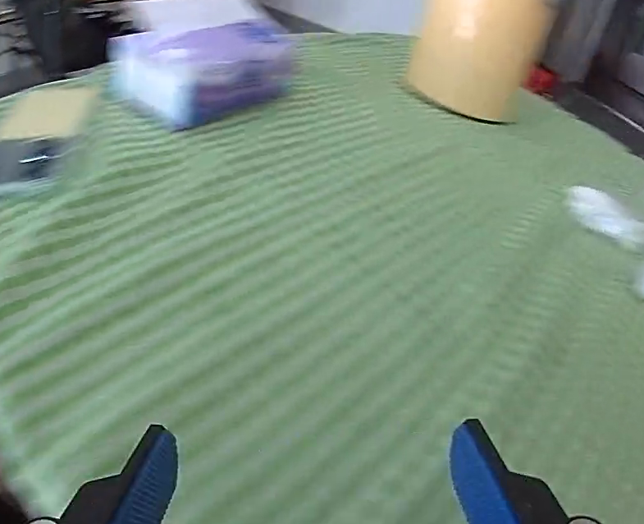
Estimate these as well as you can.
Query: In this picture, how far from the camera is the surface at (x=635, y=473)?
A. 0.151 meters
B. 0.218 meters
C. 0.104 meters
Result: B. 0.218 meters
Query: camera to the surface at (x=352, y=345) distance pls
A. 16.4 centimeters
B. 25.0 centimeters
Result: B. 25.0 centimeters
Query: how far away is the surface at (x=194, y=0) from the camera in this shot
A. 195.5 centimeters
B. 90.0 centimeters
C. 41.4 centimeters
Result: C. 41.4 centimeters
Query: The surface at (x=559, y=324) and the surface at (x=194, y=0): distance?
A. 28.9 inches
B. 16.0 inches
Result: B. 16.0 inches
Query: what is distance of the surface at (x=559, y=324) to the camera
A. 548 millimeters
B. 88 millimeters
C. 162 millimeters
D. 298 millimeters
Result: D. 298 millimeters
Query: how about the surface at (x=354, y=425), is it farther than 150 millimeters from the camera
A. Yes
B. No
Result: A. Yes
